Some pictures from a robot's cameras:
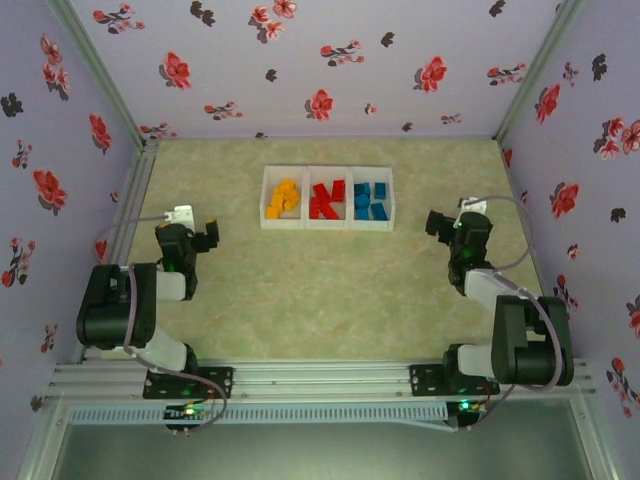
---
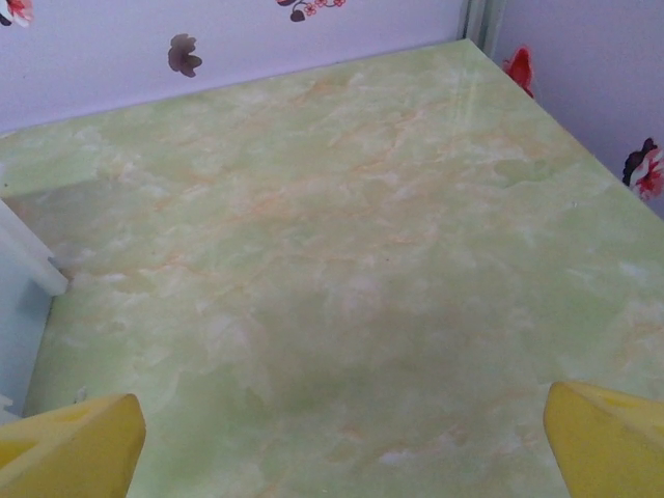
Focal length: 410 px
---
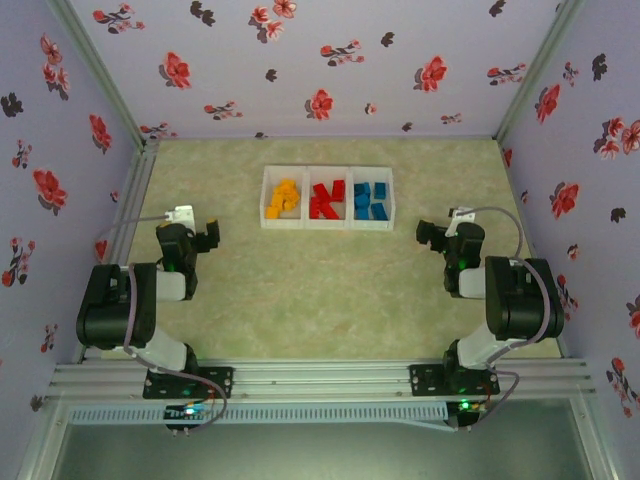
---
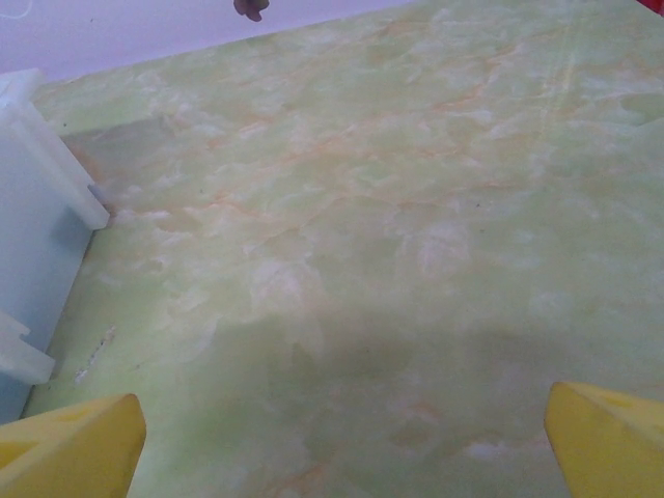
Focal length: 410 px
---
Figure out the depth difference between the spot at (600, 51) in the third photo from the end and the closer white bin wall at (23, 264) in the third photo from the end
9.0 cm
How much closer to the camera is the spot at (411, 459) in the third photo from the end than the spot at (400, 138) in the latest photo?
6.1 cm
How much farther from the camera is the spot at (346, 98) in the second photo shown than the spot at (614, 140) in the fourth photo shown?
15.9 cm
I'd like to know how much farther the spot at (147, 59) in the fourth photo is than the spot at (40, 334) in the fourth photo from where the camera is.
22.1 cm
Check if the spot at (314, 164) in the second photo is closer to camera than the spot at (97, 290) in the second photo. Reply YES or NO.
NO
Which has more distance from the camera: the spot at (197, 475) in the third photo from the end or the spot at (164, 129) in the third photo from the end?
the spot at (164, 129) in the third photo from the end
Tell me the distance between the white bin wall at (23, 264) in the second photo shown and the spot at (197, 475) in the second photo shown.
15.2 cm
